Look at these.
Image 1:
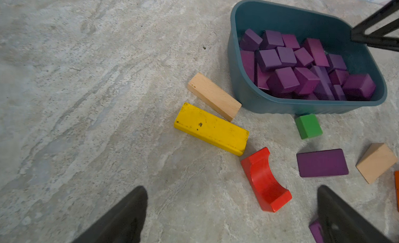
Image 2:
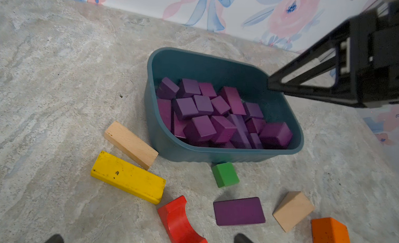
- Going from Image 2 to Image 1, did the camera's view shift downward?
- Yes
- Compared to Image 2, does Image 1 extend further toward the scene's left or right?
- Left
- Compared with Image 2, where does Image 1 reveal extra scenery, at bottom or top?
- Bottom
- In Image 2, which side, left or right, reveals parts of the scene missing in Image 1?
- Right
